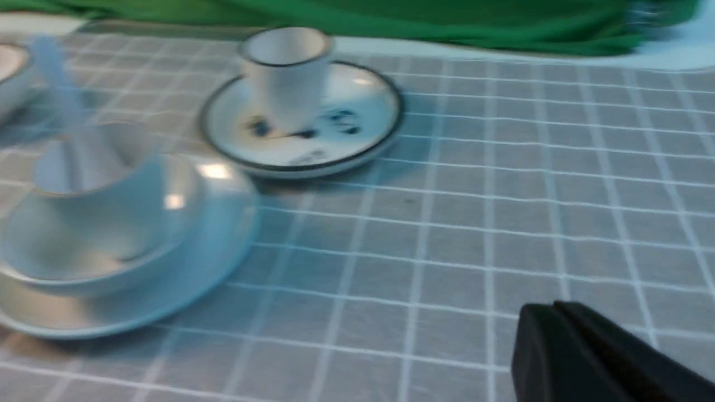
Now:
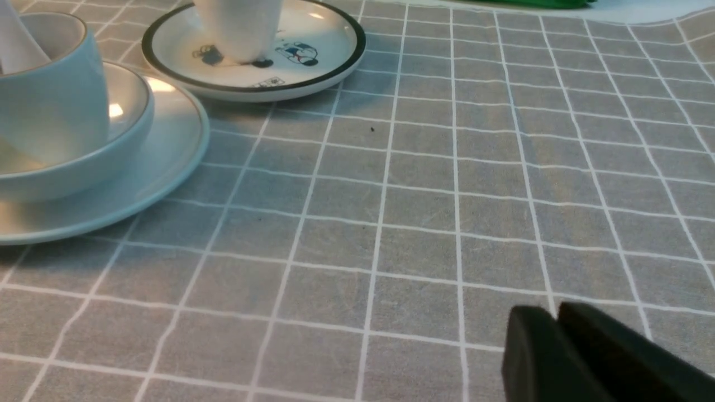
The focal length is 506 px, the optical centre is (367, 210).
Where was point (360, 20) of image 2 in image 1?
[401, 80]
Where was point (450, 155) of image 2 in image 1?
[485, 227]
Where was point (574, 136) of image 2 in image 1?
[610, 204]
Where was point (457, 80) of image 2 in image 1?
[494, 143]
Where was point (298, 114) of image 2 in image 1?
[339, 186]
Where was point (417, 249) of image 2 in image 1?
[450, 333]
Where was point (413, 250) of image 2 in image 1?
[446, 333]
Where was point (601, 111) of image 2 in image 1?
[641, 174]
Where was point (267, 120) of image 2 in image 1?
[310, 194]
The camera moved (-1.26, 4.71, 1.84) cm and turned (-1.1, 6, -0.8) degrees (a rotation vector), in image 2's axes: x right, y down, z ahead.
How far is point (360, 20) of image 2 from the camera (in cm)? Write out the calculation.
In image 1: (401, 80)
Lens distortion: small
Corrected for the turn = (401, 80) rotated by (1.1, -6, 0.8) degrees = (350, 70)
Parallax in y = 70 - 20 = 50 px
Pixels from centre = 70 - 210 = -140 px
Depth = (focal length · move down - pixels from centre · move ahead) / parallax = (506 · 4.71 - (-140) · 1.84) / 50 = (2383.26 - (-257.6)) / 50 = 2640.86 / 50 = 52.8 cm
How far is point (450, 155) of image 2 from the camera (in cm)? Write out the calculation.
In image 1: (485, 227)
Lens distortion: small
Corrected for the turn = (485, 227) rotated by (1.1, -6, 0.8) degrees = (430, 218)
Parallax in y = 218 - 155 = 63 px
Pixels from centre = 218 - 210 = 8 px
Depth = (focal length · move down - pixels from centre · move ahead) / parallax = (506 · 4.71 - 8 · 1.84) / 63 = (2383.26 - 14.72) / 63 = 2368.54 / 63 = 37.6 cm
